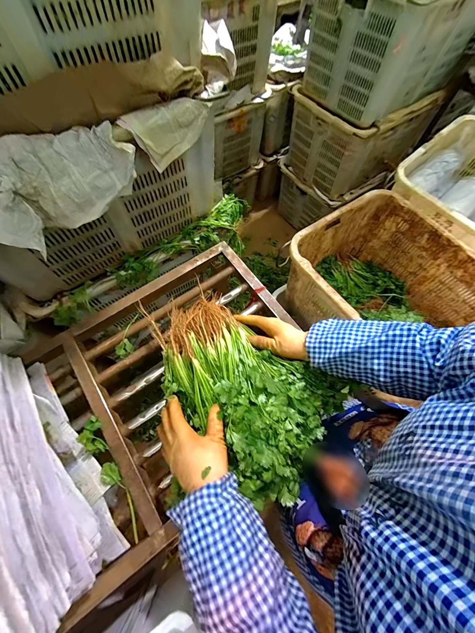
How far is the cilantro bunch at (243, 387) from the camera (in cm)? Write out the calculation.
Endpoints: (150, 324), (324, 434)
Real span ≈ 37.8 cm
Apparent span = sqrt((324 - 150)^2 + (434 - 324)^2) = 206 px
Focal length ≈ 250 px
Depth = focal length * real span / apparent span = 250 * 37.8 / 206 = 45.9 cm
